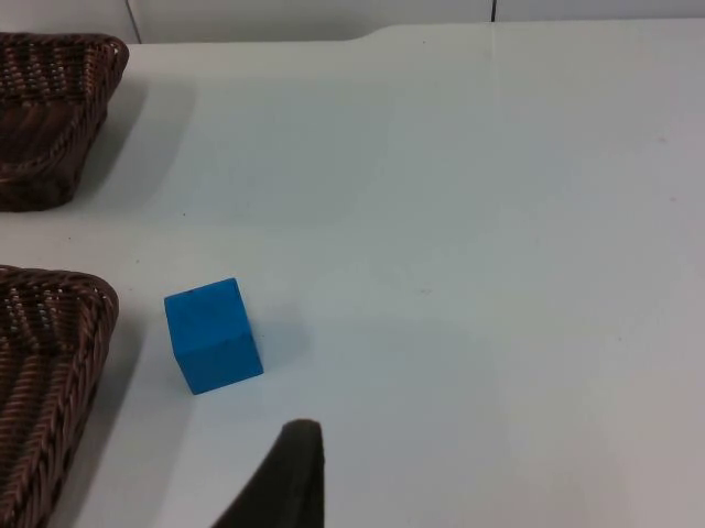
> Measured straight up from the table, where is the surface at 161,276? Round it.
0 cm.
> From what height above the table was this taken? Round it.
38 cm.
